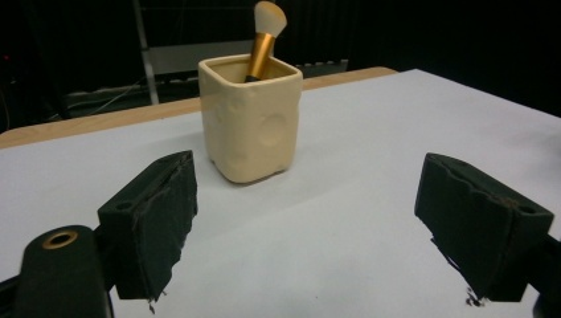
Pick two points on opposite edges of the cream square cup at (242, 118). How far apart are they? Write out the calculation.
Physical size ≈ 9.8 cm
Opposite edges: (203, 118), (298, 118)
Apparent size = 298 - 203 = 95 px
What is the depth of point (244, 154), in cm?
27.6
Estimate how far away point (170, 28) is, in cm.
170.8
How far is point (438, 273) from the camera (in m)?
0.233
